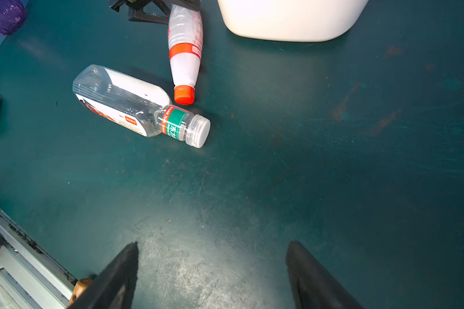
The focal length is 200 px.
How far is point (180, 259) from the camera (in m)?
0.251
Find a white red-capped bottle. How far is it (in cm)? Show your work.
Location: (185, 20)
Opposite edges: (169, 54), (201, 54)
Apparent span = 201 − 169 = 32 px
Actual span ≈ 4.8 cm
Depth = focal length × actual span / apparent span = 200 × 4.8 / 32 = 30.0 cm
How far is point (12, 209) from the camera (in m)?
0.349
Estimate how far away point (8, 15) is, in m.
0.493
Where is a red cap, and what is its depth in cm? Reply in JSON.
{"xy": [185, 91], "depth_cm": 29.1}
